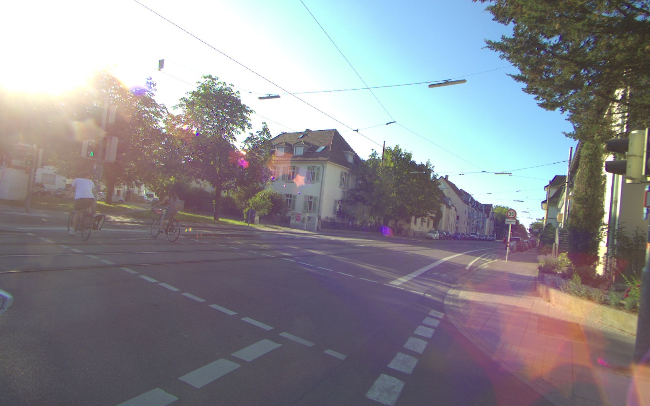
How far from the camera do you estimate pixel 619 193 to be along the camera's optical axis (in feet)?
34.5

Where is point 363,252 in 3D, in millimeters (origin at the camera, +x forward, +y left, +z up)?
(15865, -1749, -1852)

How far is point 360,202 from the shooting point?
39.9 m

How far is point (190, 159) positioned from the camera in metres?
25.8

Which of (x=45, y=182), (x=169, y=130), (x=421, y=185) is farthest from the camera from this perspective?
(x=45, y=182)

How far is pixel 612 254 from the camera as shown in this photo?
10.5 m

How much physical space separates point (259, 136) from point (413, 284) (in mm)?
22189

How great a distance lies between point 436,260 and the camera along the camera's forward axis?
54.9 ft

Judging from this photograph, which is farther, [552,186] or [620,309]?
[552,186]

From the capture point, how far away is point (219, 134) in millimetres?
25882

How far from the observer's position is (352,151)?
142ft

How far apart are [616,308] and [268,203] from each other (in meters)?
27.2

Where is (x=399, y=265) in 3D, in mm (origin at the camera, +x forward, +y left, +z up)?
(12693, -2769, -1966)

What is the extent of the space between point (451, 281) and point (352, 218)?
2814 centimetres

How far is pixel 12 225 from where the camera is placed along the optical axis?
11392mm

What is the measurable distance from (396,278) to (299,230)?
76.6 ft

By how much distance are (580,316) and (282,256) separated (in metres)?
7.77

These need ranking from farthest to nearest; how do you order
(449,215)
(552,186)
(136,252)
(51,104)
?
(449,215) > (552,186) > (51,104) > (136,252)

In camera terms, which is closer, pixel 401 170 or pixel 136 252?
pixel 136 252

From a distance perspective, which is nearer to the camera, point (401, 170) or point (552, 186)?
point (401, 170)

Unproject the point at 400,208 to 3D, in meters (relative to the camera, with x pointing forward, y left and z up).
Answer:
(45.06, -9.99, 0.52)

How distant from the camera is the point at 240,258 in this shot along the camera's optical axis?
9245 mm

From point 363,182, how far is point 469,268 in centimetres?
3002
